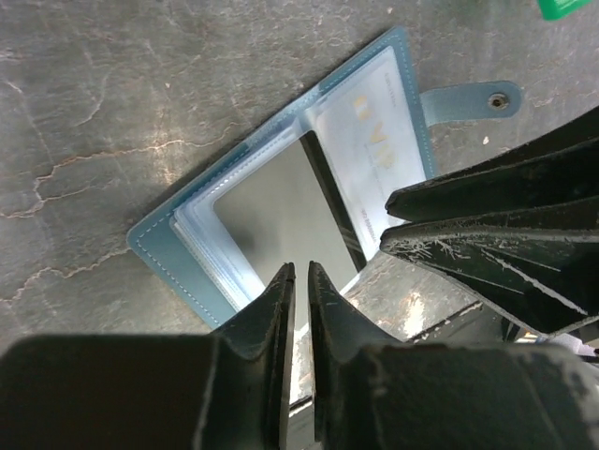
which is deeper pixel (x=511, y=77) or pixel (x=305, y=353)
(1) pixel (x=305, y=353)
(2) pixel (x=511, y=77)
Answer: (2)
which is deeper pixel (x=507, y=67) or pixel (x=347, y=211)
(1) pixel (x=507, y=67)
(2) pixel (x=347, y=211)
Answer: (1)
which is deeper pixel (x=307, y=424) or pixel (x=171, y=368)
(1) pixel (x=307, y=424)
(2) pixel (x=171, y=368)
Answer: (1)
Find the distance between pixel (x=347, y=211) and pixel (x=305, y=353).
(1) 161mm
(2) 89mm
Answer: (2)
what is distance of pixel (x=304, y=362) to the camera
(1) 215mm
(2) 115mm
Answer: (1)
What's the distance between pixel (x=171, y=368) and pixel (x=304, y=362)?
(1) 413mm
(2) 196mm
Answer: (2)
